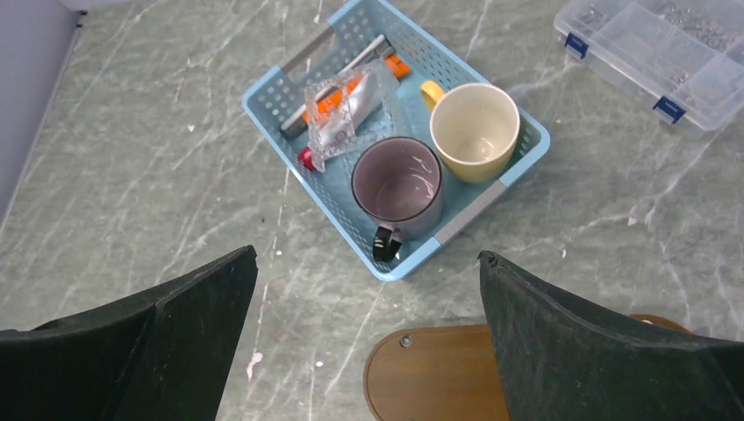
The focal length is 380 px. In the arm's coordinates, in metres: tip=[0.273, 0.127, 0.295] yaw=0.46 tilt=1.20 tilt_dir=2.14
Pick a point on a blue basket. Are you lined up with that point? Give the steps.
Blue basket: at (368, 17)
Where the gripper would land if lowered vertically: (448, 305)
Offset right in the picture ≈ -0.074 m
Offset up in the picture ≈ 0.351 m
Picture right, in the arm's axes = (cos(yaw), sin(yaw)) = (cos(0.46), sin(0.46)) = (0.896, 0.444)
Picture up, in the arm's axes = (-sin(yaw), cos(yaw)) = (-0.444, 0.896)
Move = offset right × picture right + offset up × picture up = -0.074 × (0.896, 0.444) + 0.351 × (-0.444, 0.896) = (-0.222, 0.282) m
Goal = tip + move = (0.273, 0.127) + (-0.222, 0.282) = (0.051, 0.409) m
Distance to move = √((-0.222)² + 0.282²) = 0.359 m
Lined up (within 0.02 m)? 0.359 ≥ 0.02, so no
